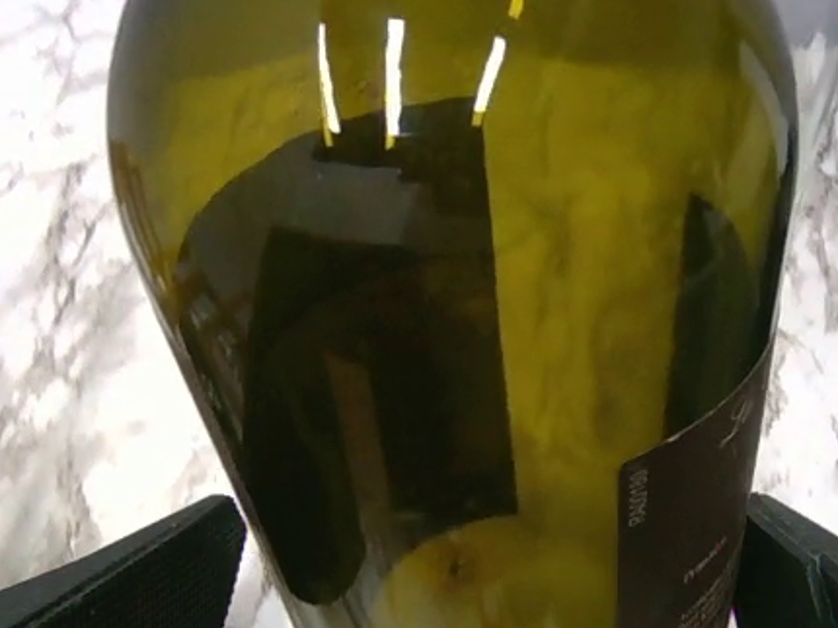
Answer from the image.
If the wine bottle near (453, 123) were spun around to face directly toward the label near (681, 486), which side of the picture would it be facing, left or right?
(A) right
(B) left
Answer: A
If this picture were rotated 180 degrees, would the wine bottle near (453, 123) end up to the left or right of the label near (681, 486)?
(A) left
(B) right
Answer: B
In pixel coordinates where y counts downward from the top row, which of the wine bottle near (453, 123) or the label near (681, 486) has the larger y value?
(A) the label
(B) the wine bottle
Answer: A
